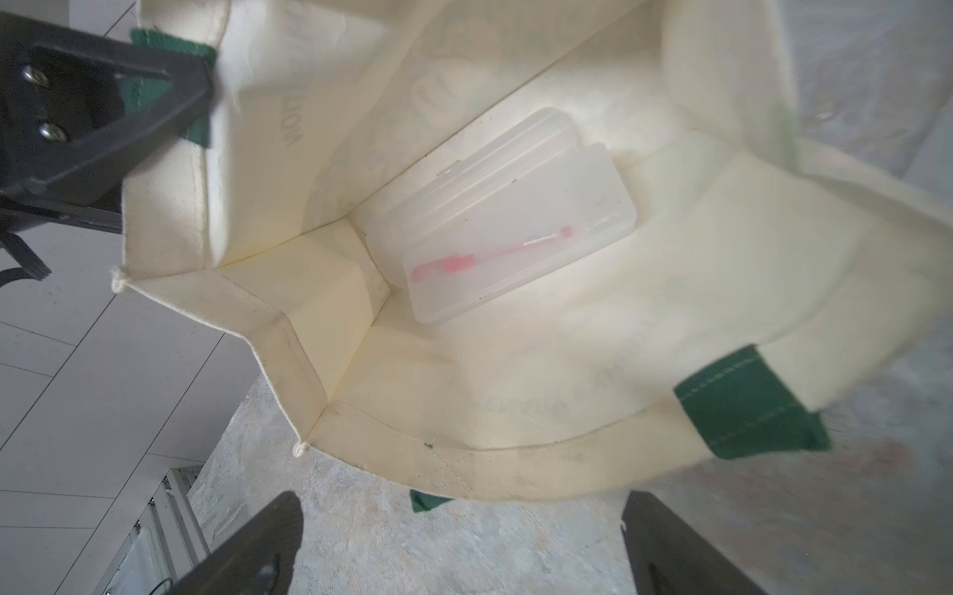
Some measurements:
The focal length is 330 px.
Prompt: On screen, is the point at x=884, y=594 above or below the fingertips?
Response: Below.

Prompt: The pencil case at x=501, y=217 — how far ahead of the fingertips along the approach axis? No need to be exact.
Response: Approximately 22 centimeters.

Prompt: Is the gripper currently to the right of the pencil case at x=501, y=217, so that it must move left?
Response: no

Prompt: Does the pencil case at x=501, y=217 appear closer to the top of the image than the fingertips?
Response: Yes.

